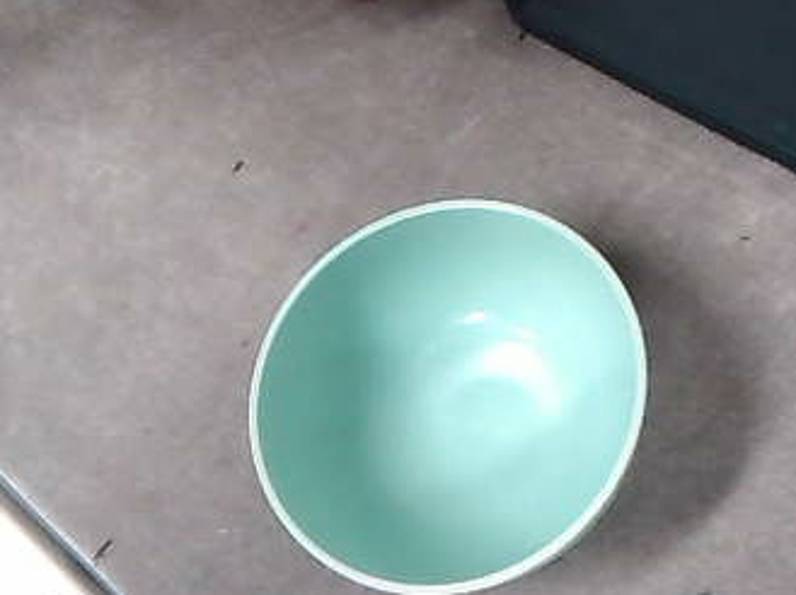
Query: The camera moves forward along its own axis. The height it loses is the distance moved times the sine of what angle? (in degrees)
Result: 60 deg
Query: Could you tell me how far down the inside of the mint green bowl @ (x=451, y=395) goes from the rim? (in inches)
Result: 2 inches
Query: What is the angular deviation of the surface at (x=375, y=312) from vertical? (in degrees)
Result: 24 deg
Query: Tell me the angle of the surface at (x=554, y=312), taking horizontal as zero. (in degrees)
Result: 60 deg
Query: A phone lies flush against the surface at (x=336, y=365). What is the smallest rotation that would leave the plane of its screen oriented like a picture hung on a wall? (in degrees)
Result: 22 deg
